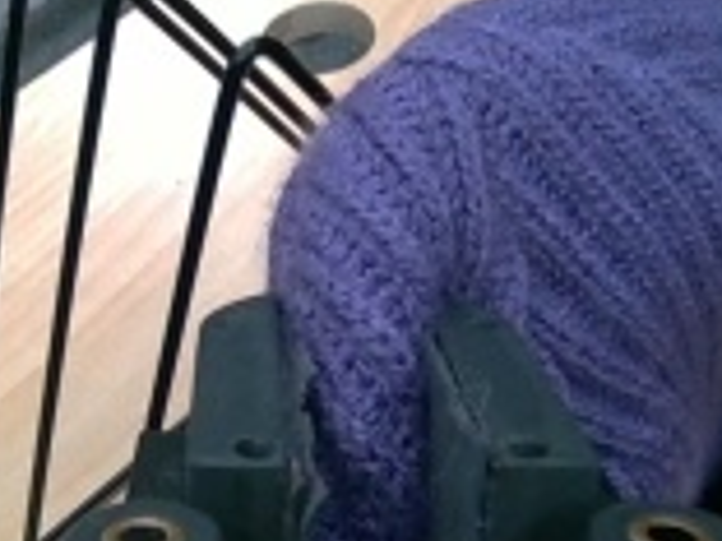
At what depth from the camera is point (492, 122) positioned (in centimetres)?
11.9

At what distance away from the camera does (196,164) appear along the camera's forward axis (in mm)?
395

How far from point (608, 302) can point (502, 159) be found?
2.1 cm

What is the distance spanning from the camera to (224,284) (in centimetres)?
35.6

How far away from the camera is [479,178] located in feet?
0.372

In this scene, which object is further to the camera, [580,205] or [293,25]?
[293,25]

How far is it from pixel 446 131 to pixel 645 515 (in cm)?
5.5

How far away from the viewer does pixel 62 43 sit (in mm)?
1410

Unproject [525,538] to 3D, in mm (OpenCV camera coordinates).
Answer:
(12, 21, 78)

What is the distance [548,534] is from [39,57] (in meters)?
1.430

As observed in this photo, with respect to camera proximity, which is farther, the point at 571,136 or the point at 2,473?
the point at 2,473

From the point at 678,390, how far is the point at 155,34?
368 millimetres

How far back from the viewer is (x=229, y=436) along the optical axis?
0.260ft

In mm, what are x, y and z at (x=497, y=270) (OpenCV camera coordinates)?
(15, 0, 114)

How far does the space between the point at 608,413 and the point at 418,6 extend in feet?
1.164

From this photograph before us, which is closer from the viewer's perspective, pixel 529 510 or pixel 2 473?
pixel 529 510

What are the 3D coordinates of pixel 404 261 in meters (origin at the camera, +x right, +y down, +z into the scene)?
(0.004, -0.001, 0.103)

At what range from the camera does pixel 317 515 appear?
0.299 ft

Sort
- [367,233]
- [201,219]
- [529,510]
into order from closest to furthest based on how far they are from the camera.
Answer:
[529,510] < [367,233] < [201,219]

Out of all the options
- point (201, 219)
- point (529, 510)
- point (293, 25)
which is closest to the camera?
point (529, 510)

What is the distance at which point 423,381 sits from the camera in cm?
9.6

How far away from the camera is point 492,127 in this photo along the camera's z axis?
0.119 metres

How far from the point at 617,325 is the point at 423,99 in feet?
0.114
